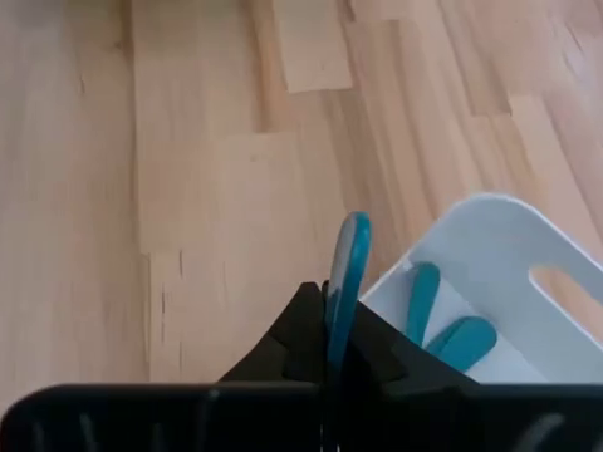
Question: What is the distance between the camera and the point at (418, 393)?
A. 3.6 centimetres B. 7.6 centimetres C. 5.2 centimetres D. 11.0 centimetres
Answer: C.

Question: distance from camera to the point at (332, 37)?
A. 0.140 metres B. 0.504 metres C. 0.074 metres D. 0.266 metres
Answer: D.

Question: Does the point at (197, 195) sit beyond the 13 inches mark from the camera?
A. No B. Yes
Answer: A.

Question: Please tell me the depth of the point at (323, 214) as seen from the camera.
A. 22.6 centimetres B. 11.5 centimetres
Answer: A.

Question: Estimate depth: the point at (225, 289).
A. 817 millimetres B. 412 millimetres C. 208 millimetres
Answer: C.

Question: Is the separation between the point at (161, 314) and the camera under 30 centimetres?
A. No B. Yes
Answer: B.

